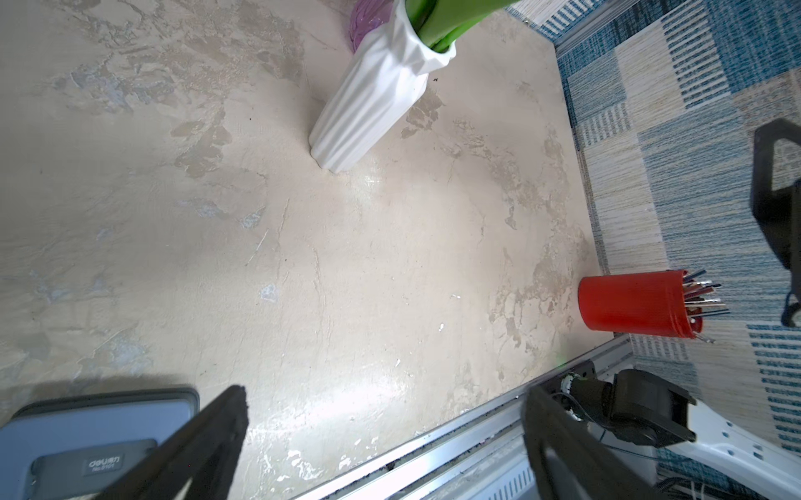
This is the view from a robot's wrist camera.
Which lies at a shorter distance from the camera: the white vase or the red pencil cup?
The white vase.
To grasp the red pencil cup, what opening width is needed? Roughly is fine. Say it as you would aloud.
Ten centimetres.
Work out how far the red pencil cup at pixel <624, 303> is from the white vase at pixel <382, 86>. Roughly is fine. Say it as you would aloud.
Fifty-eight centimetres.
